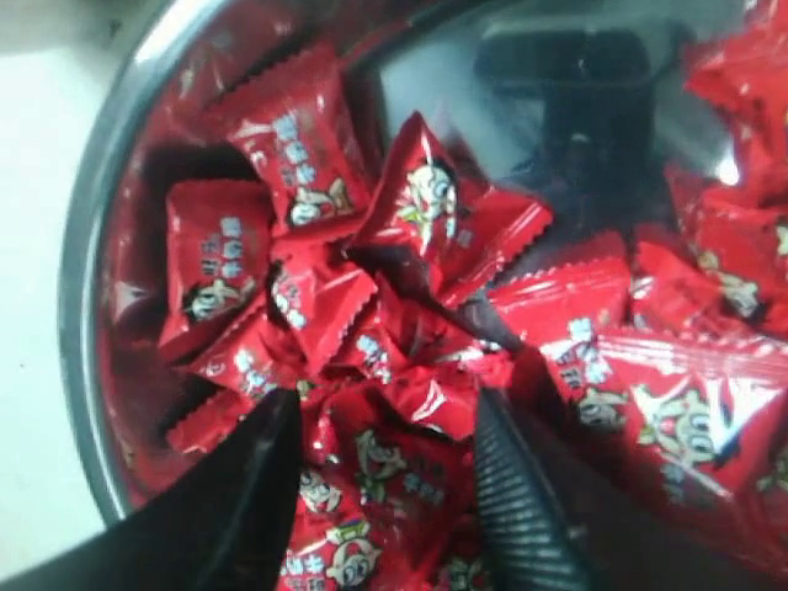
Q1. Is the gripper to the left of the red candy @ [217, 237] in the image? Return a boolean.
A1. false

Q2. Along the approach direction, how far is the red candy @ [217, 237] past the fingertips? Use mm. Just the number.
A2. 23

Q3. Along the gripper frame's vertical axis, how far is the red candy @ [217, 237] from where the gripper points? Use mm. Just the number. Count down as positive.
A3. -33

